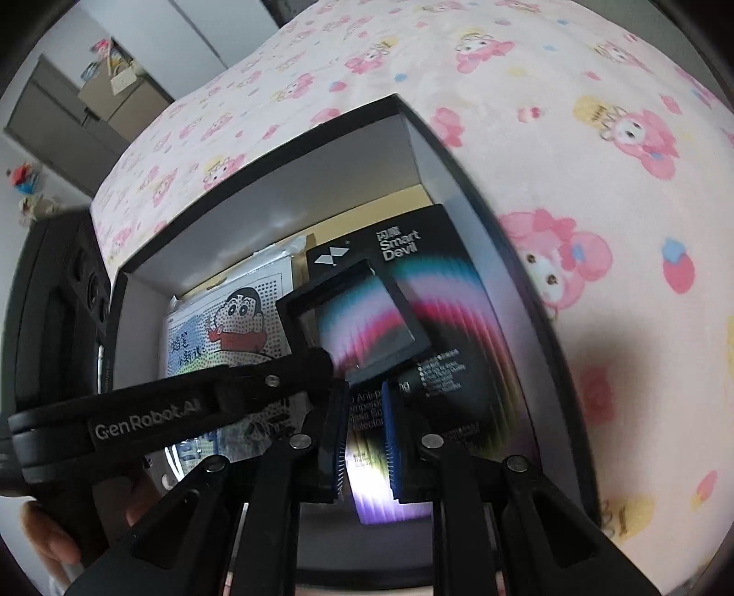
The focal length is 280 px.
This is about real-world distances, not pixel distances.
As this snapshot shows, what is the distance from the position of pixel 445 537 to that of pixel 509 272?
0.085 meters

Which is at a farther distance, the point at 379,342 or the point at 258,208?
the point at 258,208

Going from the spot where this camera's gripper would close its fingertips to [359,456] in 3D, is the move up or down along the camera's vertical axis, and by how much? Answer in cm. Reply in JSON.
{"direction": "down", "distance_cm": 3.7}

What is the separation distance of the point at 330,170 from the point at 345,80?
26.3 centimetres

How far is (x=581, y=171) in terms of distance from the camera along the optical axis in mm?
135

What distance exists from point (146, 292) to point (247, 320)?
0.141 metres

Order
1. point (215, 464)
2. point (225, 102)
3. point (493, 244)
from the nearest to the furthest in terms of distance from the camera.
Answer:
point (215, 464) < point (493, 244) < point (225, 102)

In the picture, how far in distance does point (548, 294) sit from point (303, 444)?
15.1 cm

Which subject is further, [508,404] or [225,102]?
[225,102]

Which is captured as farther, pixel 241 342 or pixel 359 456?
pixel 241 342

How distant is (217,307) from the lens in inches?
8.09

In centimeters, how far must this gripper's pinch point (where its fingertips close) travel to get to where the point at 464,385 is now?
4.8

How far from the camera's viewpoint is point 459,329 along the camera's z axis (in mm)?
140

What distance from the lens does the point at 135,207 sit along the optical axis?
0.438 meters

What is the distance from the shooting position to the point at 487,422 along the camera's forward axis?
12.2cm

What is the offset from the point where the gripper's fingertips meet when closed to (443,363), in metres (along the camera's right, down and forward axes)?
(0.038, -0.013, 0.008)

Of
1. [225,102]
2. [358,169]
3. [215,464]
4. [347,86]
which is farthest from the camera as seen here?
[225,102]

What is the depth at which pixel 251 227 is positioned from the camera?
8.06 inches

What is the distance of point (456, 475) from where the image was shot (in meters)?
0.061

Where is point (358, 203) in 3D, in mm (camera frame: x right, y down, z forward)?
(-5, -87, 208)

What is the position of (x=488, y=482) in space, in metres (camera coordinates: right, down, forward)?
(0.033, 0.045, 0.061)

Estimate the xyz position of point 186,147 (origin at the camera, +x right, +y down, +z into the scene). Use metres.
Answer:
(-0.382, -0.360, 0.437)

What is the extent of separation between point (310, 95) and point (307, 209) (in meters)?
0.273

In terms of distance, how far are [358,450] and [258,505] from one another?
9.3 centimetres

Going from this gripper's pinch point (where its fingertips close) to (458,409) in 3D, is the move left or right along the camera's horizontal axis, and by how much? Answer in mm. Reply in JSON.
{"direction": "right", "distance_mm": 45}

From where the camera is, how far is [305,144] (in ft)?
0.502

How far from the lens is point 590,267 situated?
0.424 feet
